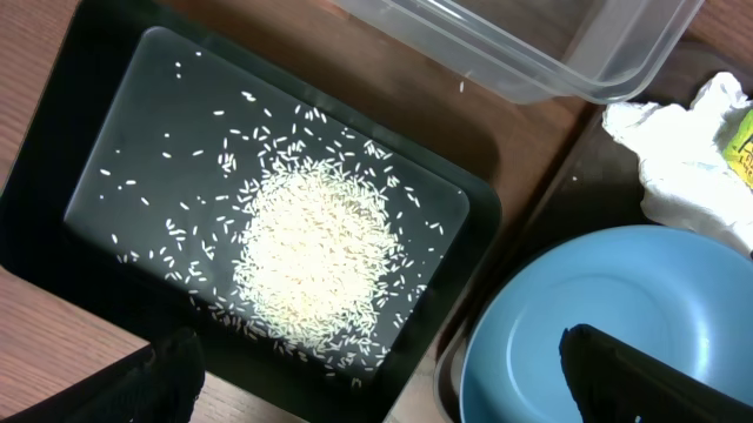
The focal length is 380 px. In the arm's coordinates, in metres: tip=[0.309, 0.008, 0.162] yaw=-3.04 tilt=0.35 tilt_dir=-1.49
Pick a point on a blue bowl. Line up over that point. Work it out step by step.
Blue bowl: pixel (650, 282)
Going straight down, the gripper lands at: (376, 234)
Error right in the picture ~ 0.187 m
Error up in the picture ~ -0.030 m
Picture right, in the arm's axes = (cos(yaw), sin(yaw)) = (cos(-3.04), sin(-3.04)) = (-0.995, -0.101)
Picture up, in the arm's axes = (-sin(yaw), cos(yaw)) = (0.101, -0.995)
Move = error right * picture right + error up * picture up = 0.187 * (-0.995, -0.101) + (-0.030) * (0.101, -0.995) = (-0.189, 0.011) m
Target = tip + move = (0.309, 0.008) + (-0.189, 0.011) = (0.120, 0.019) m
Length of the move = sqrt((-0.189)**2 + 0.011**2) = 0.189 m
Already lined up (within 0.02 m)? 0.189 >= 0.02, so no
